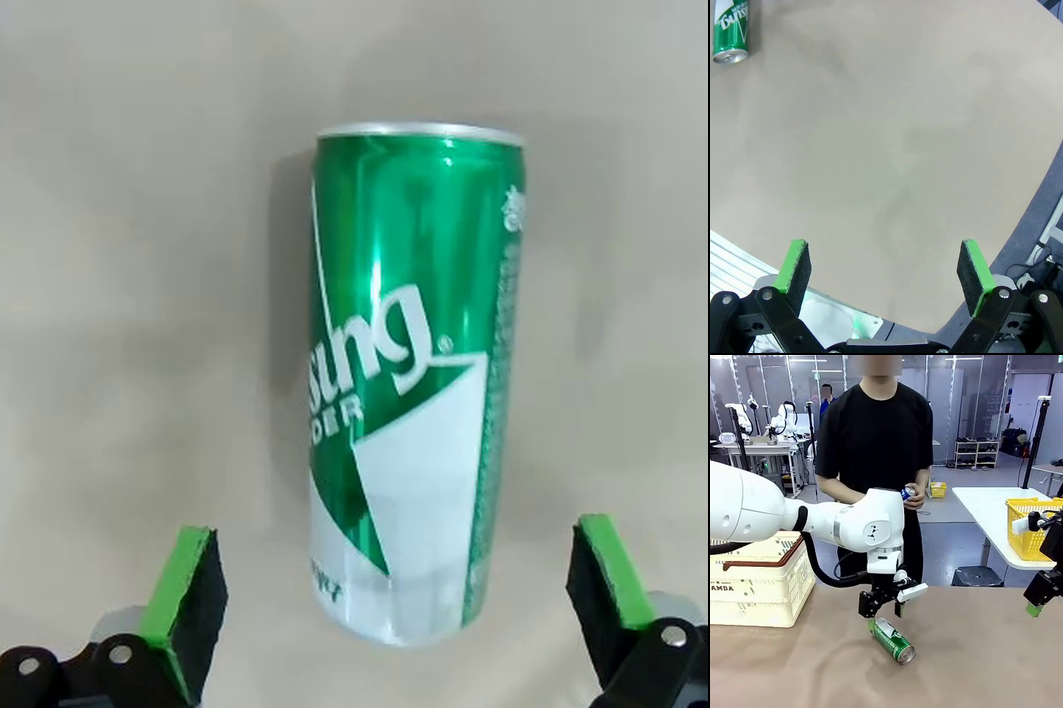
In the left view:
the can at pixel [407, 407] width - 47 millimetres.
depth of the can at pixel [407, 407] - 136 millimetres.
